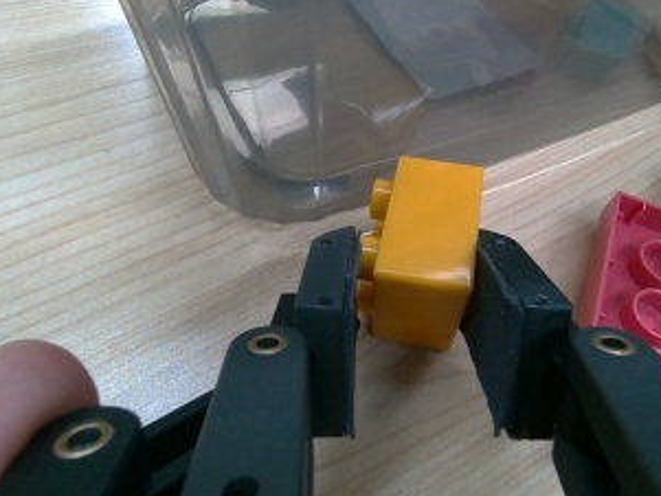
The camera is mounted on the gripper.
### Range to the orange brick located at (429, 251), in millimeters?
84 mm.

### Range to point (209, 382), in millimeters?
110 mm.

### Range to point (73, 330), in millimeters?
116 mm.

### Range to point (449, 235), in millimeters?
86 mm.

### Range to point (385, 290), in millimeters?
85 mm.

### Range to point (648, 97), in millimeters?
156 mm.

